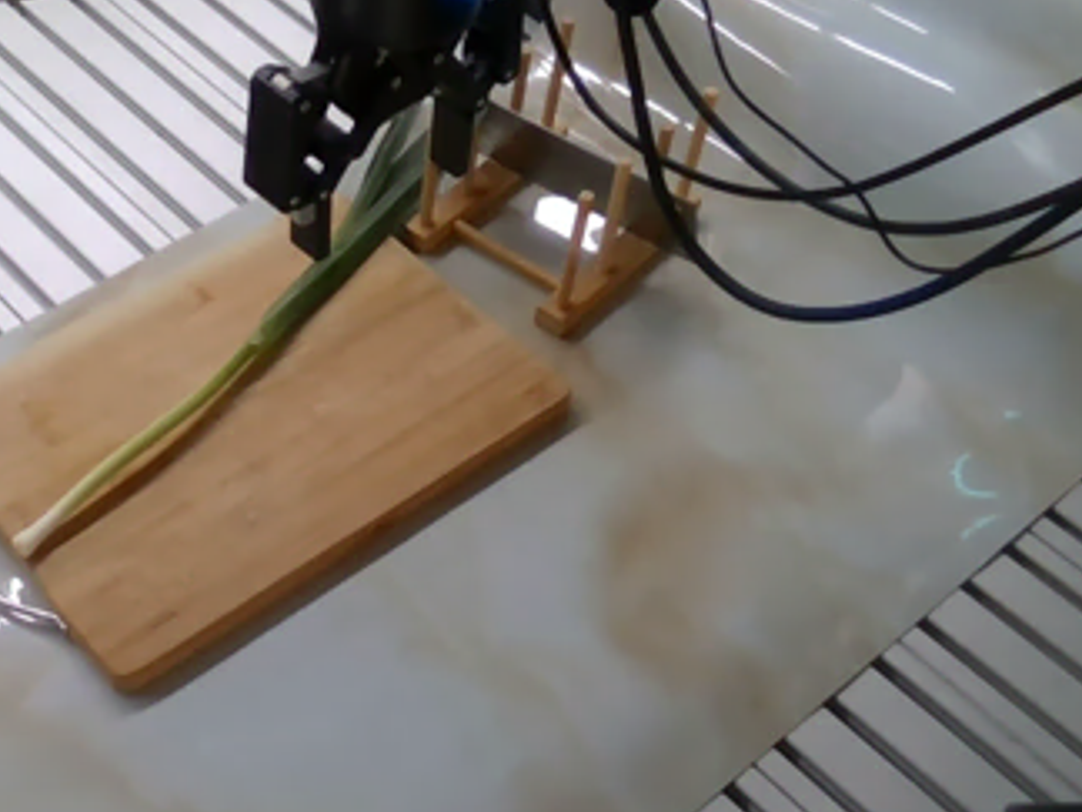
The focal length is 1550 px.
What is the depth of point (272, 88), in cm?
63.8
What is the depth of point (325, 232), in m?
0.708
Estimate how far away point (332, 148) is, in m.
0.673
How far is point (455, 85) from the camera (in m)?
0.695
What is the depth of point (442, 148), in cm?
75.4
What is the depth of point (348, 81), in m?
0.652
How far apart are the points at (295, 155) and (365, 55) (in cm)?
5.1
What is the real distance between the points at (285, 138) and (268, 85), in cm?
2.3
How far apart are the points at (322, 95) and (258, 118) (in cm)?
4.3
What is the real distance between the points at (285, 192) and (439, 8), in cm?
10.1
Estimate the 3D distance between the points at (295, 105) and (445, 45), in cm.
7.9
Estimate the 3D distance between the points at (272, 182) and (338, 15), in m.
0.078
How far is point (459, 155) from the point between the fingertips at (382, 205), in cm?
4.5
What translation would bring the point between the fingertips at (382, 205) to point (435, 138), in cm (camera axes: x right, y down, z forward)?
2.6, -3.5, 1.1
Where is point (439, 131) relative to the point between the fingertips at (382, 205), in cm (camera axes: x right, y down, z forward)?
2.8, -3.7, 0.6
